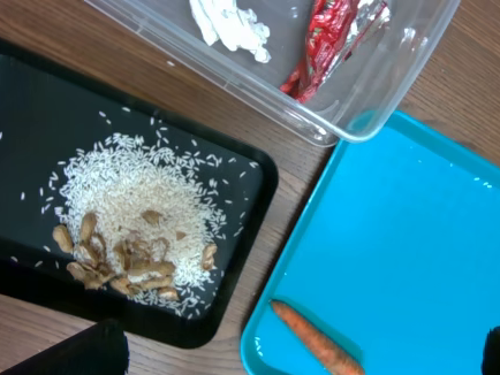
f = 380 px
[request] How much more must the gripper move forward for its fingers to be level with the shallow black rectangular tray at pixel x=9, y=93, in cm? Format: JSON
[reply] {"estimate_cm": 25.1}
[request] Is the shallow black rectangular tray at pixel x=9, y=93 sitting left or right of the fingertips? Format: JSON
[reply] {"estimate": "left"}
